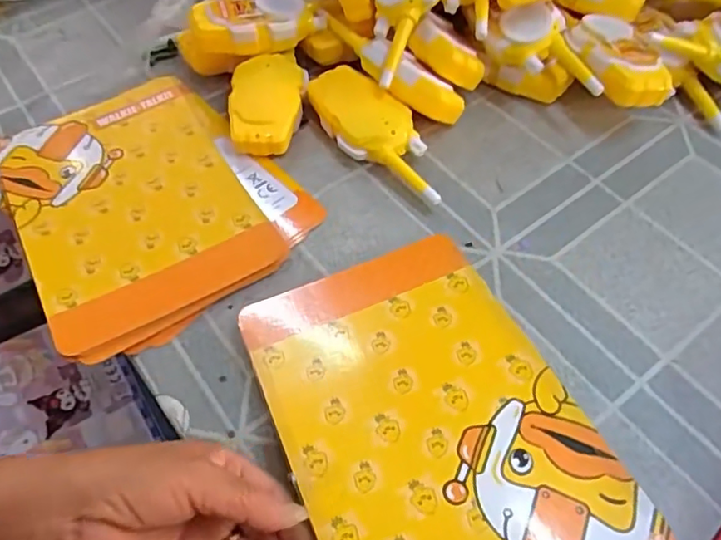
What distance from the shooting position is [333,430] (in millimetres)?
347

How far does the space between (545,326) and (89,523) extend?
0.311m

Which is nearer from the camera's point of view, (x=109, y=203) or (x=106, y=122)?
(x=109, y=203)

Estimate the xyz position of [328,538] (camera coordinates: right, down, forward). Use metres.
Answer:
(-0.017, 0.143, 0.307)

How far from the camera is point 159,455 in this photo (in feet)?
0.998

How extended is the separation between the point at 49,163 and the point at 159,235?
13.8 cm

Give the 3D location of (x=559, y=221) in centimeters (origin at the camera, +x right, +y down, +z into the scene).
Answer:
(16.3, -4.0, 46.7)

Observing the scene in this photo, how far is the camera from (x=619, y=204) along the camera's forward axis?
18.61 inches

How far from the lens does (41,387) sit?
0.719 m

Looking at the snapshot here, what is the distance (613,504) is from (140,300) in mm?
335

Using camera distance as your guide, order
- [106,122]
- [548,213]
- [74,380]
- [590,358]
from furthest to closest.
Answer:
[74,380]
[106,122]
[548,213]
[590,358]

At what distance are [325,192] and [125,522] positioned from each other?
296 mm

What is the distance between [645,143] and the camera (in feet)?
1.679

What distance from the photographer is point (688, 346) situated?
407 mm

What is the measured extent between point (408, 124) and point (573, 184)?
0.150 m

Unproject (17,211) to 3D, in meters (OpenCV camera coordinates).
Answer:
(-0.280, -0.048, 0.470)

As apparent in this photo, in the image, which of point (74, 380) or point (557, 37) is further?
point (74, 380)

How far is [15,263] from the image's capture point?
0.796 metres

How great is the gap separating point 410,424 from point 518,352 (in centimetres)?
8.7

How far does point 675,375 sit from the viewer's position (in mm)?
396

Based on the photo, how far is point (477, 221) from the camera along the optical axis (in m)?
0.467

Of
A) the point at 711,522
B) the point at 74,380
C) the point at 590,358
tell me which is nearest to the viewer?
the point at 711,522

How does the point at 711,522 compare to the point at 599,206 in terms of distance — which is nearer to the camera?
the point at 711,522
